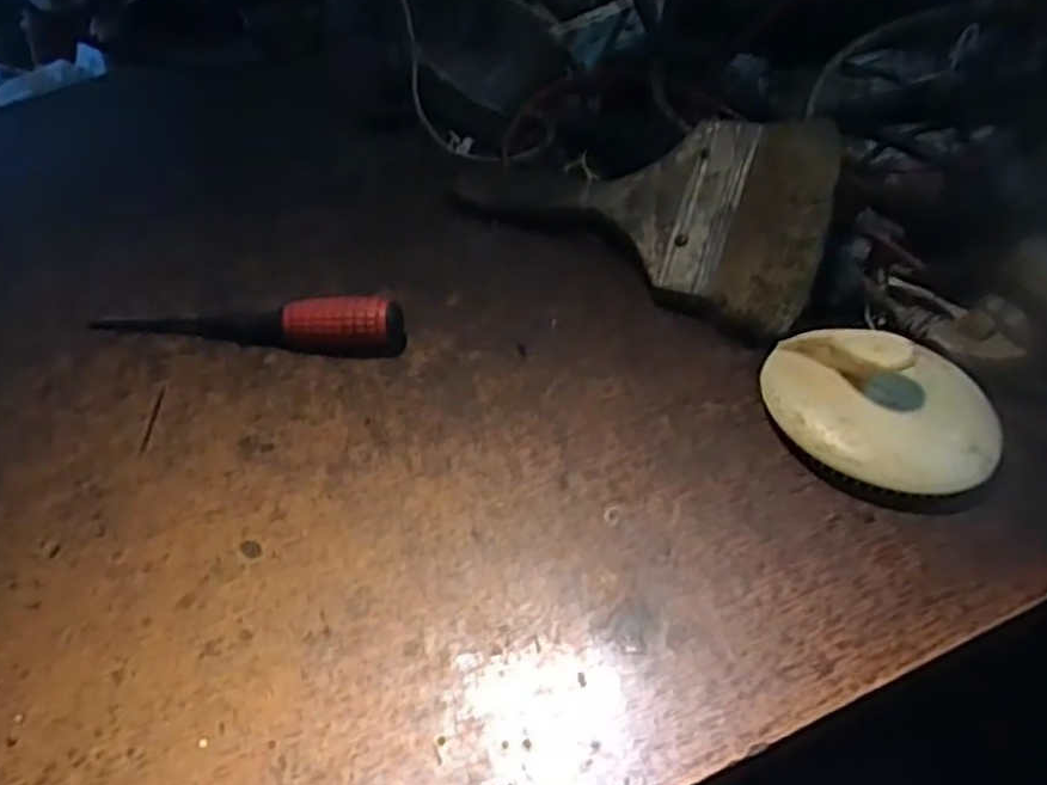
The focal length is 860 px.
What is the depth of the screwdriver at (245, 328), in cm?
43.2
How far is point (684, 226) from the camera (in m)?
0.425
